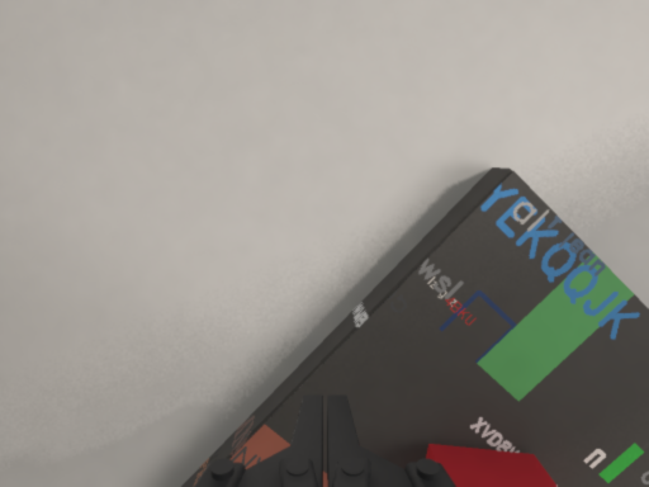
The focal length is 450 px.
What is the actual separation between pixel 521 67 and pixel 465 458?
0.124m

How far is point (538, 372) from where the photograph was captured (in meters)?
0.144

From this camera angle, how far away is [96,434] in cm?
16.1

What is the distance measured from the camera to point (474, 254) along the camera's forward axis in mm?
136

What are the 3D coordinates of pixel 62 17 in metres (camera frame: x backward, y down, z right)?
(-0.134, -0.068, -0.079)

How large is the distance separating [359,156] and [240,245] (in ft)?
0.160

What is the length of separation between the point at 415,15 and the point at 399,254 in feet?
0.244

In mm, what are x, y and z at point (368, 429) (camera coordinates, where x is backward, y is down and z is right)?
(-147, 61, 14)

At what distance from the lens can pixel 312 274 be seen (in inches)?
5.96

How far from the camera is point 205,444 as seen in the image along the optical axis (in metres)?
0.163

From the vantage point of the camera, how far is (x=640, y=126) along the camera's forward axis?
144mm

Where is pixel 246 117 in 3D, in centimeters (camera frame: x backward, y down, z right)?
(-14.1, -4.0, -2.5)

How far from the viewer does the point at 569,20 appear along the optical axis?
0.138 meters

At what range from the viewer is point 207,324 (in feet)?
0.505

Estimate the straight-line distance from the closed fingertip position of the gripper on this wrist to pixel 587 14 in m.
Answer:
0.142

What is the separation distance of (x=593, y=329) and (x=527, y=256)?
33mm

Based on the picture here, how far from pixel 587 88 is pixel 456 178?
49 millimetres

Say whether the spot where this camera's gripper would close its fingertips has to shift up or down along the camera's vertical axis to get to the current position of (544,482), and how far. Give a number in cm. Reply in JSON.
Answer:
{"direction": "down", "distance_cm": 2.6}

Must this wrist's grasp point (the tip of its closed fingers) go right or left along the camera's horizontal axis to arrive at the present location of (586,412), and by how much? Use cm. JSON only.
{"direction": "right", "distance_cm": 8.6}

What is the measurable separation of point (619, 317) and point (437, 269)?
6.0 centimetres

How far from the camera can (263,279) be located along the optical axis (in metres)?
0.151

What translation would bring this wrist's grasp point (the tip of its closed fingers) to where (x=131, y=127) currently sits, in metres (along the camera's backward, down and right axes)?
(-0.019, -0.082, -0.061)
